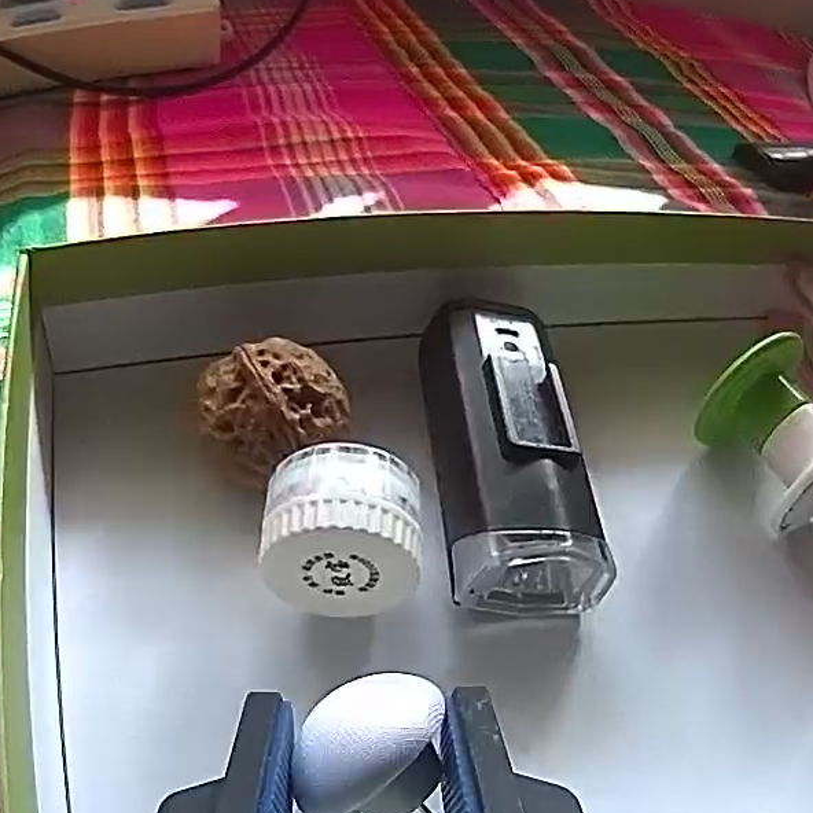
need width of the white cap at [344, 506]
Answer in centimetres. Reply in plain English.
A gripper closing on the white cap at [344, 506] needs an opening of about 2.6 cm.
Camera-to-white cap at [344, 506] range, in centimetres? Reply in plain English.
The range from the camera to the white cap at [344, 506] is 13.2 cm.
